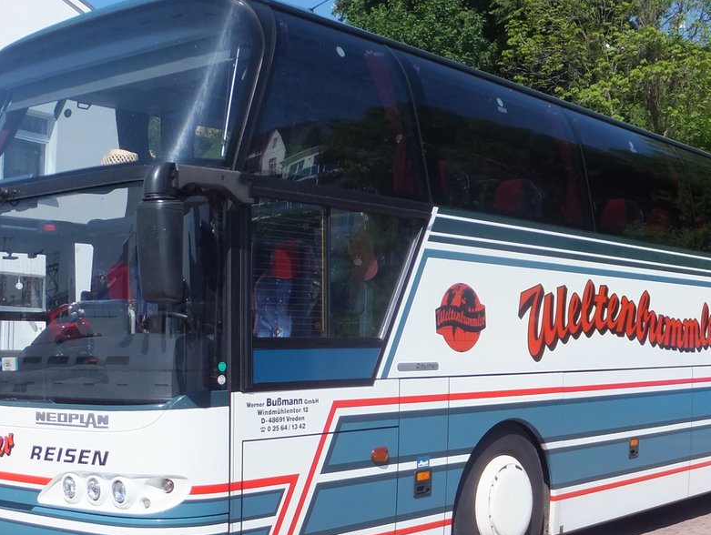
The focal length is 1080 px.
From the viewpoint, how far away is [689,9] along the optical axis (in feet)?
93.0

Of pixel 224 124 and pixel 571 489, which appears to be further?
pixel 571 489

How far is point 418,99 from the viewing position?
748 cm

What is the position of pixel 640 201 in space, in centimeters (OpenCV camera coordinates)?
(261, -60, 992)

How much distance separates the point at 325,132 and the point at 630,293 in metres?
4.17

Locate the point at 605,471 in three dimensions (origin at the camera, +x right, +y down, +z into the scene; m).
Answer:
(2.12, 1.73, 9.14)

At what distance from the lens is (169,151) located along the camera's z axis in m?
5.87

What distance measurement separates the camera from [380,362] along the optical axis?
6.82 metres

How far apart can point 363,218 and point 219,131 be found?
1.23 metres

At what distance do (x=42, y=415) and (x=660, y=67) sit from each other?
23493 millimetres

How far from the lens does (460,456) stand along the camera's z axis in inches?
294

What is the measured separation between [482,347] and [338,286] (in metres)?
1.65

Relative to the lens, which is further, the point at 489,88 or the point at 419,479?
the point at 489,88

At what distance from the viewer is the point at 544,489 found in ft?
27.8

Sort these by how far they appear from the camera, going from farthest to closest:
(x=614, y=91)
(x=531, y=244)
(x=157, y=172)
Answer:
1. (x=614, y=91)
2. (x=531, y=244)
3. (x=157, y=172)

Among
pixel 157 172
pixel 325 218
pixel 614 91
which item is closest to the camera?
pixel 157 172

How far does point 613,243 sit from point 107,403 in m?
5.15

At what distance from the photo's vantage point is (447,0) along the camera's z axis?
36.3 metres

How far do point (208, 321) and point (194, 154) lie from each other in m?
0.91

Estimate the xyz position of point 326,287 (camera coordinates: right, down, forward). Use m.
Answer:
(-0.17, 0.12, 6.46)

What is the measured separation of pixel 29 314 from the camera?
20.5 feet

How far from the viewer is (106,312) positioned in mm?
5905
